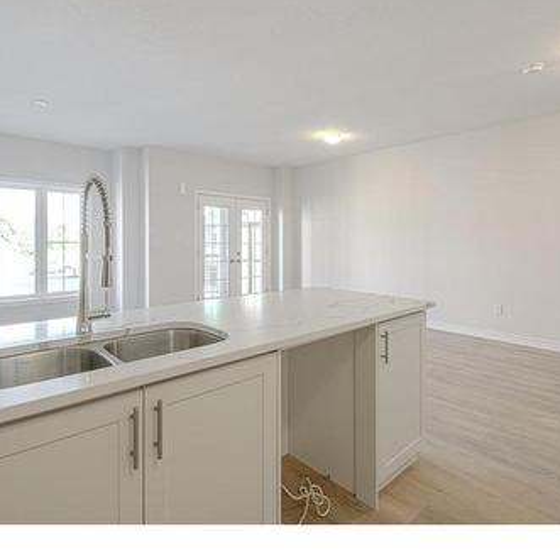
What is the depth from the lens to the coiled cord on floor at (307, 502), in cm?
172.7
